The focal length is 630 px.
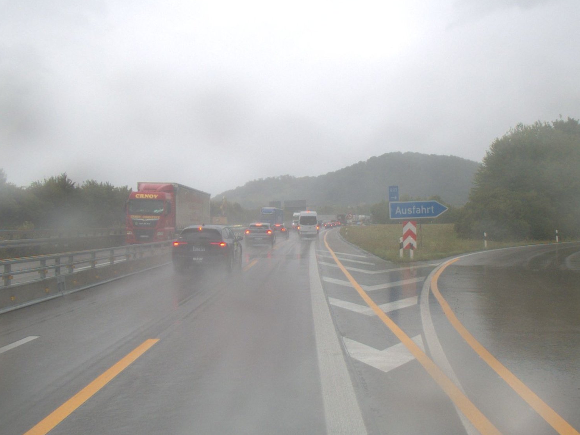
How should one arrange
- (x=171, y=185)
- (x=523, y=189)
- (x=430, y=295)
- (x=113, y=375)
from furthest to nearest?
(x=523, y=189)
(x=171, y=185)
(x=430, y=295)
(x=113, y=375)

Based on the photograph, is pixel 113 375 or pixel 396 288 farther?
pixel 396 288

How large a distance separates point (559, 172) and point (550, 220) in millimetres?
7080

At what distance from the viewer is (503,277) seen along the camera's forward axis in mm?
27306

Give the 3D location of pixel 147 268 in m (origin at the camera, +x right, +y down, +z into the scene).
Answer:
(-4.55, 1.54, 20.28)

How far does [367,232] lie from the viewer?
1128 inches

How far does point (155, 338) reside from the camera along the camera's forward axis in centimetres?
833

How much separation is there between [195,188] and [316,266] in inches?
278

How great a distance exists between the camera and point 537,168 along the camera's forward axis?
63708mm

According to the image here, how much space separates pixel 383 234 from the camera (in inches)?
1123

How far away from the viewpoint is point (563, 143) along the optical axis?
66121 mm

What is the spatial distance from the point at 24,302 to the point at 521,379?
8748 millimetres

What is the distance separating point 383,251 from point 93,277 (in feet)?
51.7

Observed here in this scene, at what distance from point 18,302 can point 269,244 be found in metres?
28.1

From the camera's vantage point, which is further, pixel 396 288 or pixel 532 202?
pixel 532 202

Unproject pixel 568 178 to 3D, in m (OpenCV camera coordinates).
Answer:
(28.77, -3.84, 64.19)

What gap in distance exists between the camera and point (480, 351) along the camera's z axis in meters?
7.57

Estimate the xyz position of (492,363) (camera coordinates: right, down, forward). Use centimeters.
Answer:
(225, 155, 693)

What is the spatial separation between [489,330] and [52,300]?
20107mm

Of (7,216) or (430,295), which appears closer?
(7,216)

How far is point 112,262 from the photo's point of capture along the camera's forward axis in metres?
17.1

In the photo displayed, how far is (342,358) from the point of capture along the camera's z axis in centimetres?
716

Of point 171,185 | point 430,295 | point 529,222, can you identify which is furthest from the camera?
point 529,222
